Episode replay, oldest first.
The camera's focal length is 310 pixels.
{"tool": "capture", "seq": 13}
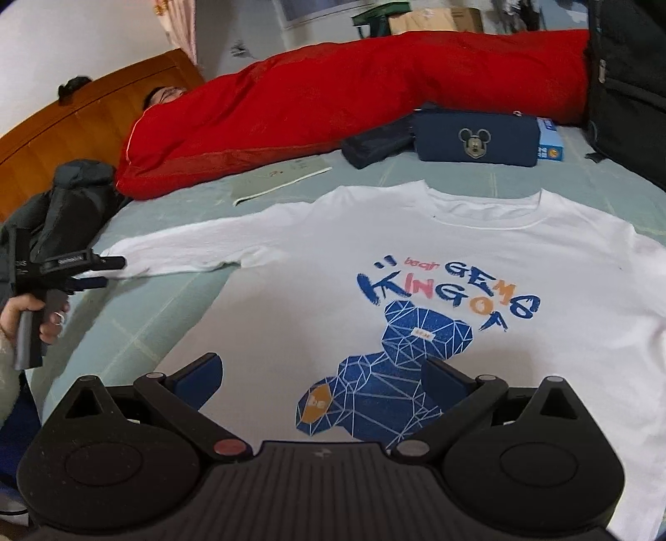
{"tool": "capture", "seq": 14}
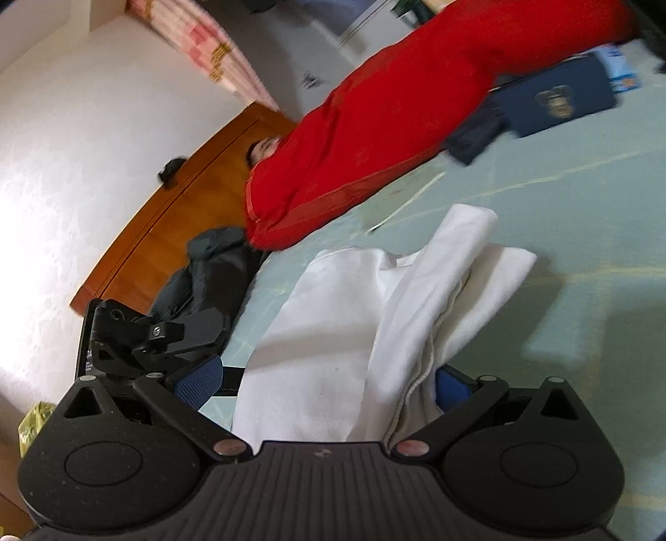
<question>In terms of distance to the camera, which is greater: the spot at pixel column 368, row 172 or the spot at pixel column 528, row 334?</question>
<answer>spot at pixel column 368, row 172</answer>
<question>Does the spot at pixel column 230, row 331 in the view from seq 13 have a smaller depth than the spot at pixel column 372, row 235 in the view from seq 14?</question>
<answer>yes</answer>
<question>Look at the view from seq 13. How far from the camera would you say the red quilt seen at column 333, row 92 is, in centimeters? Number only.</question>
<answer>57.0</answer>
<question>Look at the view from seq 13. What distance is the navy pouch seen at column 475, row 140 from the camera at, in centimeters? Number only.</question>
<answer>37.6</answer>
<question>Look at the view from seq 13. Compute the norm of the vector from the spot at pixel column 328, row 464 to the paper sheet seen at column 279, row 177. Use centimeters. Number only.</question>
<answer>55.8</answer>
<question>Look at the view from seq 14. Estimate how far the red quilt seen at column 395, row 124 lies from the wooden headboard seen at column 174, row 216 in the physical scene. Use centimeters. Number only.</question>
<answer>104.3</answer>
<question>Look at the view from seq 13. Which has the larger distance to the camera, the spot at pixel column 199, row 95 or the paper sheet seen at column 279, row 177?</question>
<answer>spot at pixel column 199, row 95</answer>
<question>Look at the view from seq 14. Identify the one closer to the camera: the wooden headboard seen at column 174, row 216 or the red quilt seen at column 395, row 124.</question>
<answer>red quilt</answer>
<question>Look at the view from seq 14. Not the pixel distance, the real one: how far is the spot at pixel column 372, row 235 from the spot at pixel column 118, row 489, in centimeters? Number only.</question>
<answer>54.2</answer>
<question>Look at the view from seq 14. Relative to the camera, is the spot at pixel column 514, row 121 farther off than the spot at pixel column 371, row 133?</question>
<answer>no</answer>
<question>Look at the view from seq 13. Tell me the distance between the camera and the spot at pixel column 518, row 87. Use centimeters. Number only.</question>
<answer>40.3</answer>
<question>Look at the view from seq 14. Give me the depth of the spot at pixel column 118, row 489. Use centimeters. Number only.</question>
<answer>3.8</answer>
